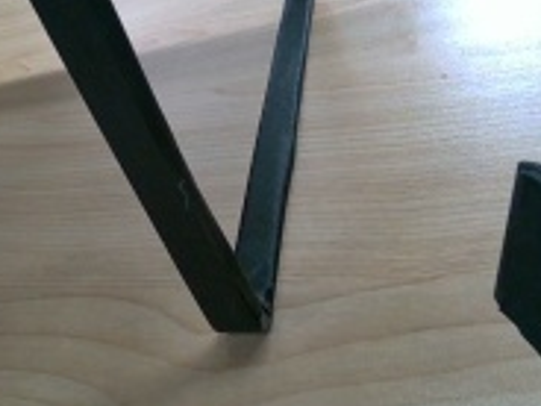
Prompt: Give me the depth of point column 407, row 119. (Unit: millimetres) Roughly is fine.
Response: 205 mm

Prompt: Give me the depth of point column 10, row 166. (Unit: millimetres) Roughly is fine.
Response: 251 mm

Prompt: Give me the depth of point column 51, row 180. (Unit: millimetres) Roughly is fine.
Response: 235 mm

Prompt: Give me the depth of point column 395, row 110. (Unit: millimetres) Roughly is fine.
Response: 210 mm

